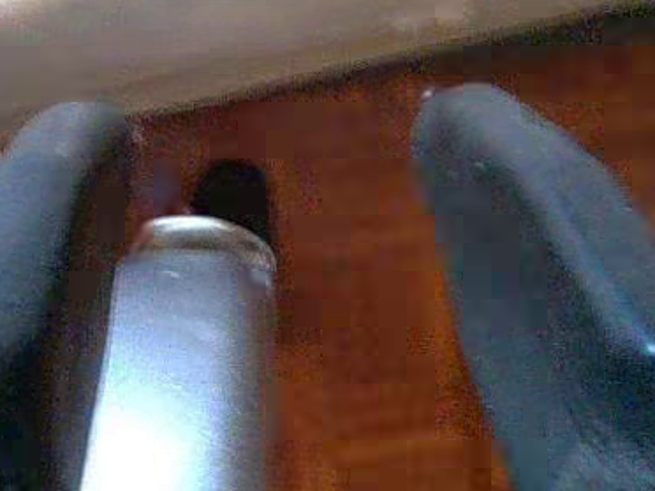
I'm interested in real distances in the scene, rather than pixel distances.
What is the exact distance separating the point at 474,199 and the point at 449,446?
2.219ft

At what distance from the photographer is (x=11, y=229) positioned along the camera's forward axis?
61mm

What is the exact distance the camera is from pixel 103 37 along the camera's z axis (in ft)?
0.822

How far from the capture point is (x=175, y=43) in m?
0.265

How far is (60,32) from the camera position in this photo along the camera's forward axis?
0.242m

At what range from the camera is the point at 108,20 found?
24.3 cm

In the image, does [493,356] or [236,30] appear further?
[236,30]

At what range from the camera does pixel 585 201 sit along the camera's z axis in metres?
0.069

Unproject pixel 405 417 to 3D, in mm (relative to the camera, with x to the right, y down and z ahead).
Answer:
(73, 165, 710)

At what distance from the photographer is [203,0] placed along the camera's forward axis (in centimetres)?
24.9

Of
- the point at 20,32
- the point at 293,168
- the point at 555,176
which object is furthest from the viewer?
the point at 293,168

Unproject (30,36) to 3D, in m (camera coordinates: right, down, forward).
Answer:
(-0.107, -0.075, 0.239)

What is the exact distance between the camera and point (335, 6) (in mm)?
271

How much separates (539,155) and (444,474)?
0.696m

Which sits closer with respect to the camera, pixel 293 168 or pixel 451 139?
pixel 451 139

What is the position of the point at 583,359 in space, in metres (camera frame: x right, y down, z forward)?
(0.022, 0.010, 0.064)

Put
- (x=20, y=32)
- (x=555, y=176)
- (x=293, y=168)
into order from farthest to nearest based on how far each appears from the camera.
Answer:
(x=293, y=168), (x=20, y=32), (x=555, y=176)

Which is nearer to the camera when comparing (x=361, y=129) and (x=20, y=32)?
(x=20, y=32)

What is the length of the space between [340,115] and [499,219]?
0.585m

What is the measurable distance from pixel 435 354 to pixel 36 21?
543mm

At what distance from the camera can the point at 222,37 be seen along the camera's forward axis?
270mm

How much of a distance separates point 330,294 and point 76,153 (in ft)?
1.991
